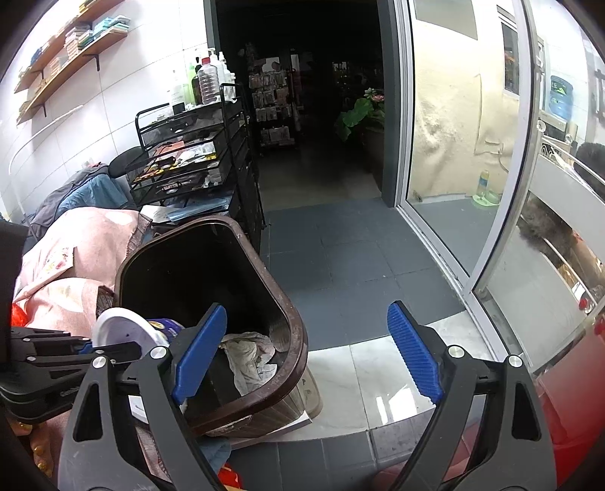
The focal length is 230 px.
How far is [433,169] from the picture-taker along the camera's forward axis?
52.00 inches

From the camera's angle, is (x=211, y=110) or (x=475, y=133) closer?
(x=211, y=110)

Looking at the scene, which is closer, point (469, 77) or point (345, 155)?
point (469, 77)

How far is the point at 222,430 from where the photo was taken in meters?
0.134

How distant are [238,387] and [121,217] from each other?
0.444m

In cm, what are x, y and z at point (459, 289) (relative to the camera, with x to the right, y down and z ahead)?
(71.3, 21.0, 90.3)

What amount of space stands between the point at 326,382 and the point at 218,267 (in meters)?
0.573

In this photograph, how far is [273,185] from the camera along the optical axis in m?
2.021

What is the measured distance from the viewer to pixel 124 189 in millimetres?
1079

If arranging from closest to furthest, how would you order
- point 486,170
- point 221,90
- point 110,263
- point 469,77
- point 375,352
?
1. point 110,263
2. point 221,90
3. point 375,352
4. point 469,77
5. point 486,170

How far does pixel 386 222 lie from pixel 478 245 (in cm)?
60.3

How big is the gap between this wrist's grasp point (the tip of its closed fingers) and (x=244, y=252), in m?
0.176

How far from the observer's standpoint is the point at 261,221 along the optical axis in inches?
53.92

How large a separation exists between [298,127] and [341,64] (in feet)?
3.863

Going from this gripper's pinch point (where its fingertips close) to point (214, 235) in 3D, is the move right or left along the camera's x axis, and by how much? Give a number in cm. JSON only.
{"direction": "left", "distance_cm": 15.1}

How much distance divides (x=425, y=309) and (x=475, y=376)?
3.194 ft

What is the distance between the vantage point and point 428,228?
119.4 cm

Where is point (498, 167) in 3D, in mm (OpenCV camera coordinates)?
(1560, -625, 1337)

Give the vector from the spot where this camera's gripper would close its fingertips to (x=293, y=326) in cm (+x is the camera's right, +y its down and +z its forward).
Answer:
(-1.3, 3.6, 6.6)

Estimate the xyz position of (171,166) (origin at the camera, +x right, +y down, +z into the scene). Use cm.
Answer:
(-39.7, -22.8, 57.4)

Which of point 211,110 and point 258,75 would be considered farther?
point 258,75

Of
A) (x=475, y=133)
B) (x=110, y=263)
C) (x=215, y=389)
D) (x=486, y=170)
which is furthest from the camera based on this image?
(x=486, y=170)

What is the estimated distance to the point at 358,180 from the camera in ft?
6.456

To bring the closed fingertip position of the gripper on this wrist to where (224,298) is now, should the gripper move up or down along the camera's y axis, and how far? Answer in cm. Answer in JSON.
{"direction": "down", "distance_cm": 7.3}

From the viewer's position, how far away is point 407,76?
0.945m

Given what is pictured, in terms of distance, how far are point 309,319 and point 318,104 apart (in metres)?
3.288

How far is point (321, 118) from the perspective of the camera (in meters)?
3.246
